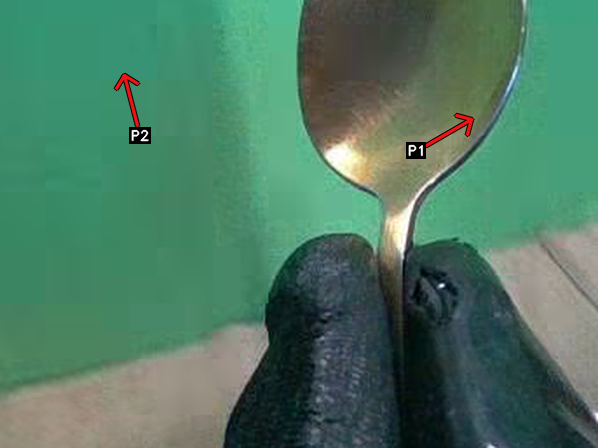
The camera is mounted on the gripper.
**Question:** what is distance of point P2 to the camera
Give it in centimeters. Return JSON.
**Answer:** {"result_cm": 24.2}

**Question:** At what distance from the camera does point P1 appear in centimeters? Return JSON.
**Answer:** {"result_cm": 10.3}

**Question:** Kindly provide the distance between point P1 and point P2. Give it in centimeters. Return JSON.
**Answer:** {"result_cm": 16.6}

